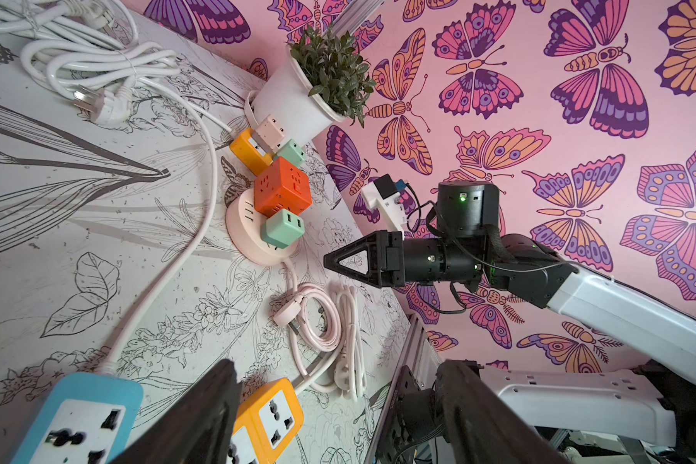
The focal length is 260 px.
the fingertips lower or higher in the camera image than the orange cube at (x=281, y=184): lower
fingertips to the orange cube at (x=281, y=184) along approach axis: 0.264 metres
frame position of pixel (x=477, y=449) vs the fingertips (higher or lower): lower
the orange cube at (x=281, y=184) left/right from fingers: 0.080 metres left
